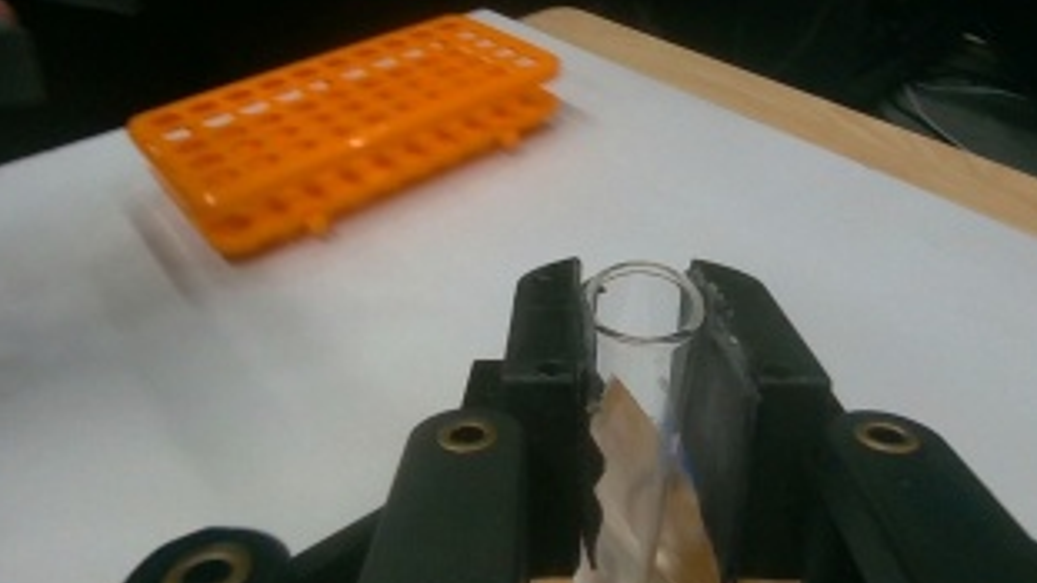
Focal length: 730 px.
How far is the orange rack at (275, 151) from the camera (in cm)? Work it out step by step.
Actual span ≈ 23.4 cm
Opposite edges: (170, 192), (553, 68)
Span in the image = √((553 − 170)² + (192 − 68)²) = 403 px
Depth = focal length × actual span / span in the image = 730 × 23.4 / 403 = 42.4 cm
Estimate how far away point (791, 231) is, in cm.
39.6
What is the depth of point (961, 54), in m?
1.996
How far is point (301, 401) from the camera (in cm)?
31.6
